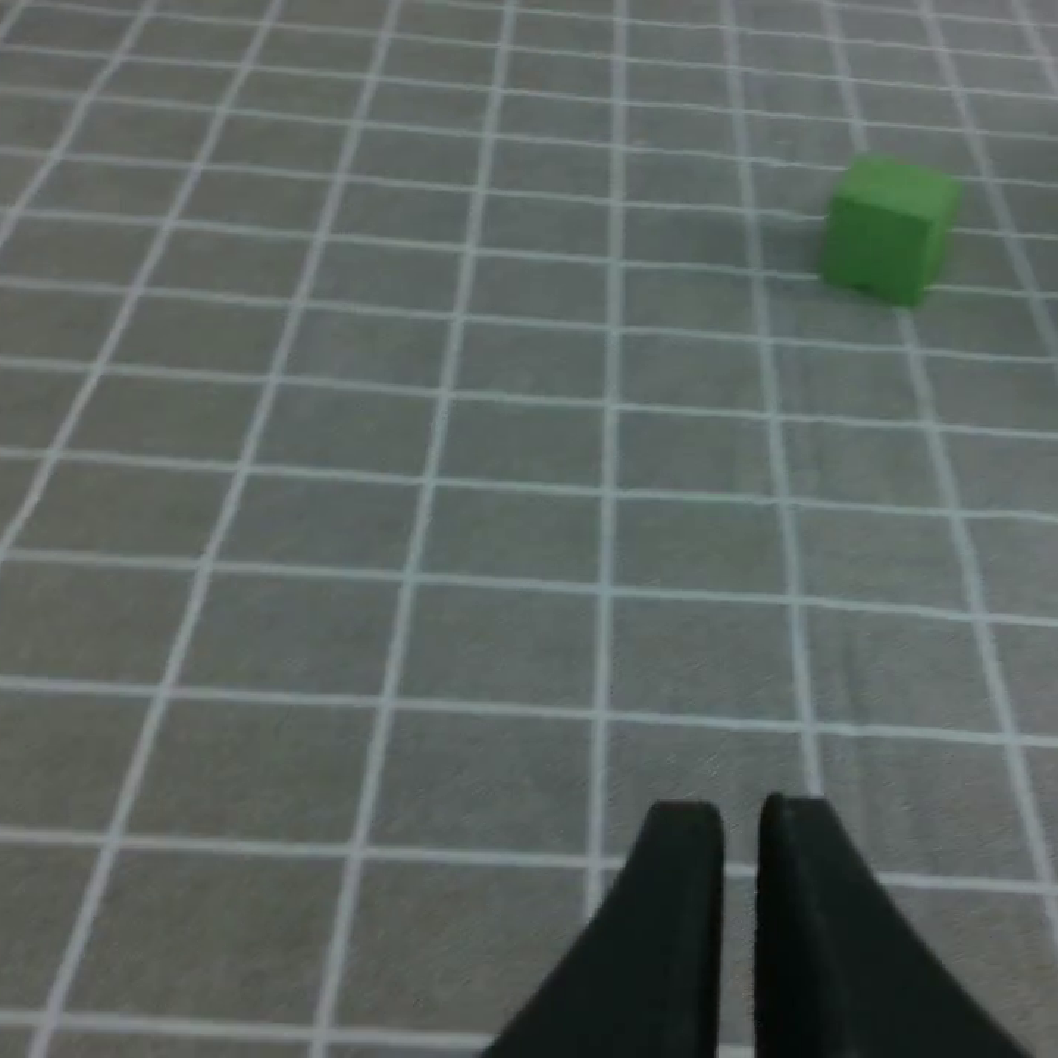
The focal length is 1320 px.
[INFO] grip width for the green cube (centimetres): 4
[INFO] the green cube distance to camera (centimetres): 41
